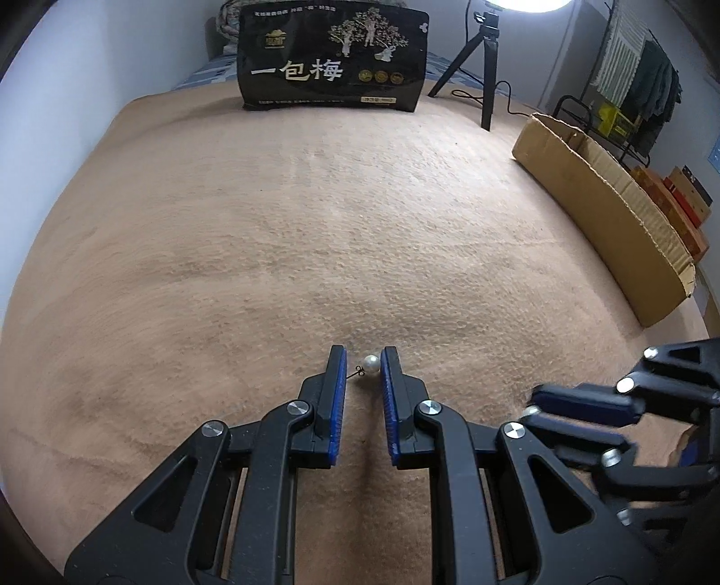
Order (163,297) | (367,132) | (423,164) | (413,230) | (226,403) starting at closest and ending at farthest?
(226,403), (163,297), (413,230), (423,164), (367,132)

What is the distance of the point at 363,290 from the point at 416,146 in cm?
18.5

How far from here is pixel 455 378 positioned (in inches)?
5.03

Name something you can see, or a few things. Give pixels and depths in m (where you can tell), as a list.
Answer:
- open cardboard box [603,198]
- black snack bag [333,63]: 0.260 m
- black tripod [490,66]: 0.287 m
- white pearl earring [371,362]: 0.123 m
- tan blanket [315,225]: 0.172 m

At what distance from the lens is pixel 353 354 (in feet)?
0.425

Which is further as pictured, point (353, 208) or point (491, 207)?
point (491, 207)

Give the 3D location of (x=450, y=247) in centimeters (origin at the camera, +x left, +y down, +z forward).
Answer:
(-5.9, -2.4, 17.5)

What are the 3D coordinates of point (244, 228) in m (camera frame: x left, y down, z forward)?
(0.075, -0.036, 0.165)

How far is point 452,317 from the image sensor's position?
14.7 centimetres

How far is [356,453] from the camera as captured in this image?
0.342 feet

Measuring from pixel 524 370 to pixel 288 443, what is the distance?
0.132 m

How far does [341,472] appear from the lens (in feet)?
0.324

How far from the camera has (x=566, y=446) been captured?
77 millimetres

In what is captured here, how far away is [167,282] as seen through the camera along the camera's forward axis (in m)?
0.136

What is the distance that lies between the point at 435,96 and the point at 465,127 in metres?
0.151

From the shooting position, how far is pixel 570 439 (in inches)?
3.01

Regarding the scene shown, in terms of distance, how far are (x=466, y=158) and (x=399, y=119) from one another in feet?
0.340
